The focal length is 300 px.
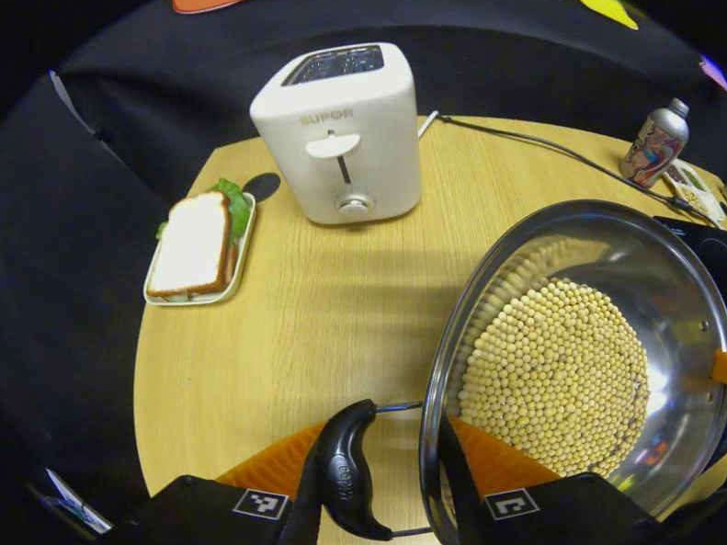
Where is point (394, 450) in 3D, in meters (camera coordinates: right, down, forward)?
(0.020, 0.153, 0.185)

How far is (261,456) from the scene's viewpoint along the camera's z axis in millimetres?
92

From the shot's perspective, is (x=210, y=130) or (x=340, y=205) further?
(x=210, y=130)

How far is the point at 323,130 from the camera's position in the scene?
0.177 m

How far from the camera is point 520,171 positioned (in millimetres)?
294

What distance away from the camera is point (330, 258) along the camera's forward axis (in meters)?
0.277

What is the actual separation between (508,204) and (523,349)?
184 millimetres

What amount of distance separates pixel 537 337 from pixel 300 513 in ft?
0.578

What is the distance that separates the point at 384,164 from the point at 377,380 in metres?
0.190

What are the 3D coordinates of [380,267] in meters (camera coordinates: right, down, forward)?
(0.015, -0.005, 0.263)

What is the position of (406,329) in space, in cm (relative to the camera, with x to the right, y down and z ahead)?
(3.5, 5.2, 23.1)

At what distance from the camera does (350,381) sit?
0.716 ft

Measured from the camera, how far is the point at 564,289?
0.571ft

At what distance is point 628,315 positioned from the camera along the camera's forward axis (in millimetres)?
161

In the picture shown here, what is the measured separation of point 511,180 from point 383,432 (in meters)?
0.316

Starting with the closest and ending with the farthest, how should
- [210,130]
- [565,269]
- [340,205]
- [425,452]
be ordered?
1. [425,452]
2. [565,269]
3. [340,205]
4. [210,130]

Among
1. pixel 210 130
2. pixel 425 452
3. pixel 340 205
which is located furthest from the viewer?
pixel 210 130

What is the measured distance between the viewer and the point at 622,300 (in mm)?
163

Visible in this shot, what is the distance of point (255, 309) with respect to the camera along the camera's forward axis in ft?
0.875

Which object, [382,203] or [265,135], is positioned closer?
[265,135]

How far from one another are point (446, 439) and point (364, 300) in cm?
16.1

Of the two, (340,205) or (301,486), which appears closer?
(301,486)

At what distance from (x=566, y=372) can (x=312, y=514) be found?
0.177 metres
